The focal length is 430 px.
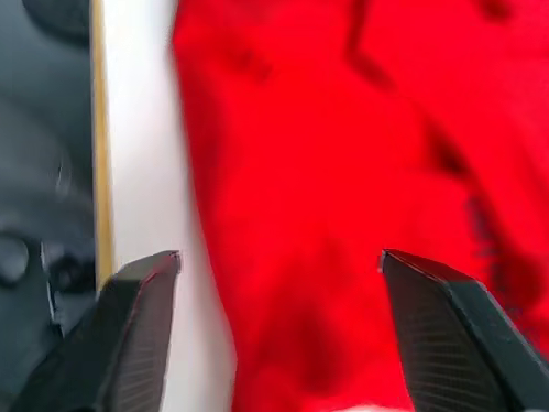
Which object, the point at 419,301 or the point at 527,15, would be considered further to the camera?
the point at 527,15

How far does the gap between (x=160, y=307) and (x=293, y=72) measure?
0.138 m

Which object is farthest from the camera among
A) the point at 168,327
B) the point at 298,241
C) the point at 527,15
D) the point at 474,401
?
the point at 527,15

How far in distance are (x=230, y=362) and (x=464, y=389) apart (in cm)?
7.6

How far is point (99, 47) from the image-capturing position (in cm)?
17.9

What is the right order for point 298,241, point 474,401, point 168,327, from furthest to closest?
point 298,241 → point 168,327 → point 474,401

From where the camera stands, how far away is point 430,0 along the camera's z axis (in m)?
0.225

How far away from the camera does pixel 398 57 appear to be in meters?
0.201

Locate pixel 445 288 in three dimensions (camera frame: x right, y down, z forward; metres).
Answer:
(0.028, 0.014, 0.072)

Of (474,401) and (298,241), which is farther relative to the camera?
(298,241)

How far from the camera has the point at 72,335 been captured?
6.2 centimetres

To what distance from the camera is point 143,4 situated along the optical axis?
19.5 centimetres

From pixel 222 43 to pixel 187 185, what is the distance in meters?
0.066

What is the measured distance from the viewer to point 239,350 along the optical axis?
12.8 cm

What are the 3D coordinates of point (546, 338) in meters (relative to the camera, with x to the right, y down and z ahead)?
(0.104, 0.051, 0.165)

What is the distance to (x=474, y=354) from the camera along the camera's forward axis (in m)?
0.063

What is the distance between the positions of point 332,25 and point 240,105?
62mm

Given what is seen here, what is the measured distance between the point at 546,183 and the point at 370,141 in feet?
0.251

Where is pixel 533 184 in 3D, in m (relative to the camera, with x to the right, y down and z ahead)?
(0.110, -0.009, 0.185)

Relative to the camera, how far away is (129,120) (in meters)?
0.164

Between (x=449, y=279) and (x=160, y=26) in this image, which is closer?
(x=449, y=279)

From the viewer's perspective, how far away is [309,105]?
0.640ft

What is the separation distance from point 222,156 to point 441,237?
91 mm
